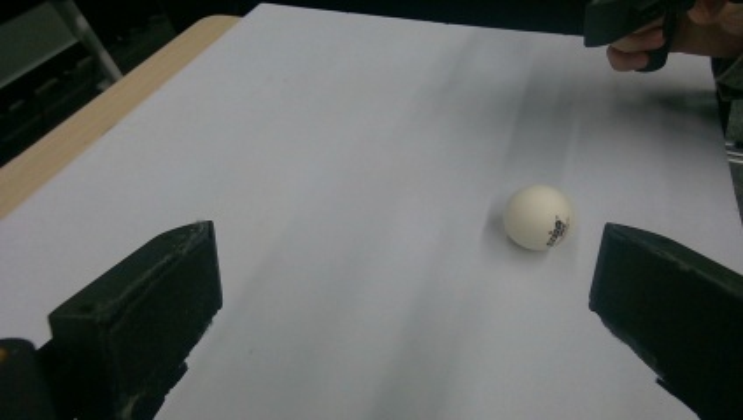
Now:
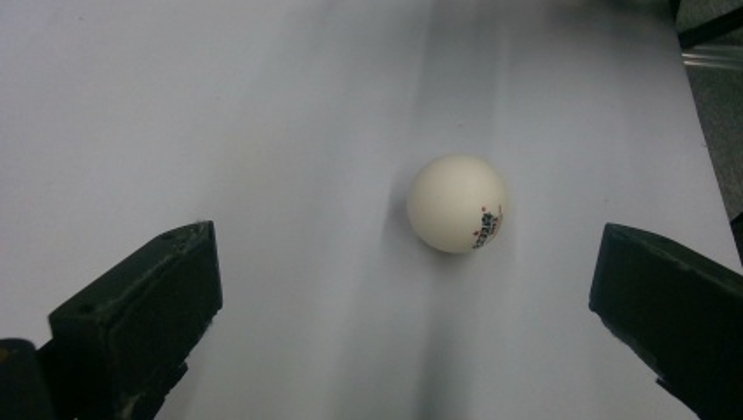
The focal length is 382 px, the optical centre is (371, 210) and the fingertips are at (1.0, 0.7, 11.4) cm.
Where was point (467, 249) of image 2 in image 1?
[542, 246]
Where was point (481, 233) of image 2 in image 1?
[553, 233]
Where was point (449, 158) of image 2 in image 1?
[534, 186]
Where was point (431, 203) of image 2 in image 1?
[519, 212]
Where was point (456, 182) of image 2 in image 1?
[537, 199]
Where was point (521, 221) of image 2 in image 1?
[582, 237]
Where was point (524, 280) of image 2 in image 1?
[582, 277]
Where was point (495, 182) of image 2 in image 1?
[565, 203]
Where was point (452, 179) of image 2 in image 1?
[535, 197]
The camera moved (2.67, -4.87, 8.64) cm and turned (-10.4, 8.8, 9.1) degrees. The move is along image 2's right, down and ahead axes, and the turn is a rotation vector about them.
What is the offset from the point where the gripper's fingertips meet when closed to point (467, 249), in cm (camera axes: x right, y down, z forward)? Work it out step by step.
In image 1: (542, 246)
Lens distortion: small
Corrected for the turn = (542, 246) rotated by (10.4, -8.8, -9.1) degrees = (474, 155)
Parallax in y = 155 - 249 = -94 px
Pixels from centre = 155 - 210 = -55 px
Depth = (focal length * move down - pixels from centre * move ahead) / parallax = (382 * (-4.87) - (-55) * 8.64) / (-94) = (-1860.34 - (-475.2)) / (-94) = -1385.14 / (-94) = 14.7 cm
Right of the camera = (x - centre x) * depth / focal length = (467 - 371) * 14.7 / 382 = 3.7 cm
Down from the camera = (y - centre y) * depth / focal length = (249 - 210) * 14.7 / 382 = 1.5 cm
From the fingertips = (right, down, depth) - fingertips = (3.7, 1.5, 14.7) - (1.0, 0.7, 11.4) = (2.7, 0.8, 3.3) cm
Would the fingertips close on that exact spot? no
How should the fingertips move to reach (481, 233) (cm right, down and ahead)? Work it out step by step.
In image 1: (553, 233)
Lens distortion: small
Corrected for the turn = (553, 233) rotated by (10.4, -8.8, -9.1) degrees = (483, 141)
Parallax in y = 141 - 233 = -92 px
Pixels from centre = 141 - 210 = -69 px
Depth = (focal length * move down - pixels from centre * move ahead) / parallax = (382 * (-4.87) - (-69) * 8.64) / (-92) = (-1860.34 - (-596.16)) / (-92) = -1264.18 / (-92) = 13.7 cm
Right of the camera = (x - centre x) * depth / focal length = (481 - 371) * 13.7 / 382 = 3.9 cm
Down from the camera = (y - centre y) * depth / focal length = (233 - 210) * 13.7 / 382 = 0.8 cm
From the fingertips = (right, down, depth) - fingertips = (3.9, 0.8, 13.7) - (1.0, 0.7, 11.4) = (2.9, 0.1, 2.3) cm
Would the fingertips close on that exact spot? no
